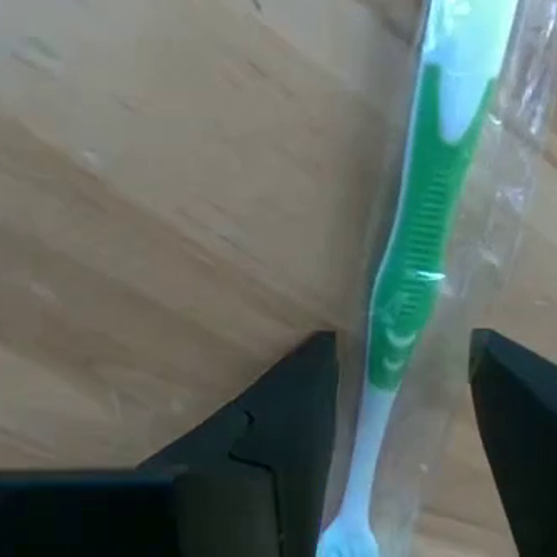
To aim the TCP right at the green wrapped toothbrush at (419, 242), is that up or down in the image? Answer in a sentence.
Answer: Seen from the hand camera, aiming at the green wrapped toothbrush at (419, 242) calls for a shift up.
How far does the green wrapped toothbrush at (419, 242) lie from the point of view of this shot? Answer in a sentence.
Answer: The depth of the green wrapped toothbrush at (419, 242) is 0.088 m.
